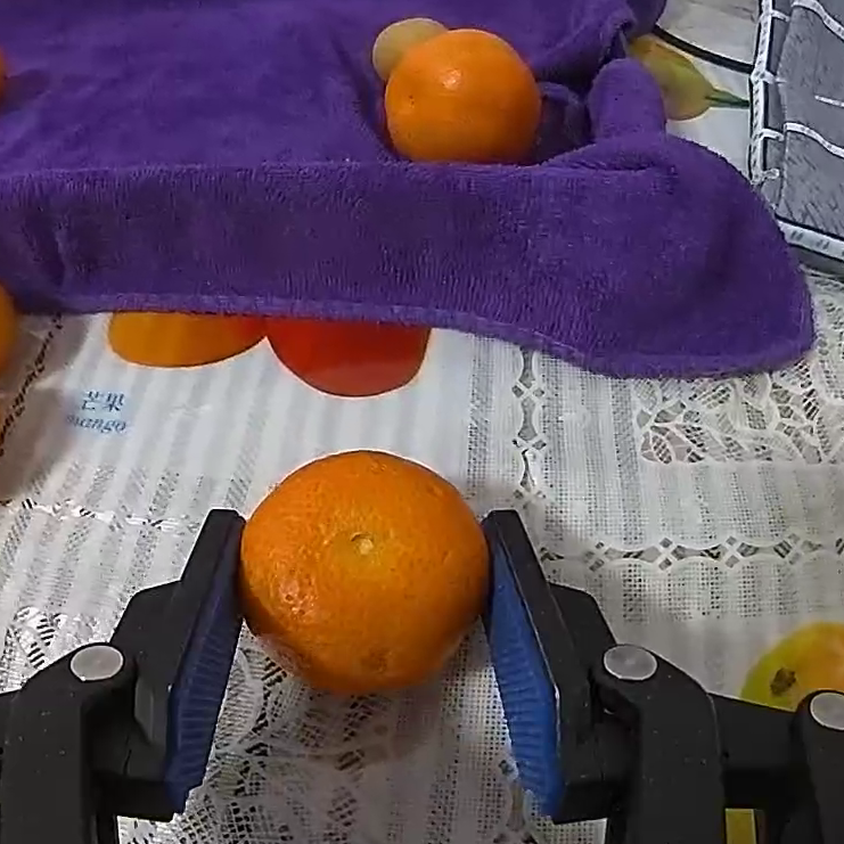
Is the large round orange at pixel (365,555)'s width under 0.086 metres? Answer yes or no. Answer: Yes.
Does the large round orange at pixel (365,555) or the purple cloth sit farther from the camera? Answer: It's the purple cloth.
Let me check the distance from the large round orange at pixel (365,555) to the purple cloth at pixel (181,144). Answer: Roughly 0.169 metres.
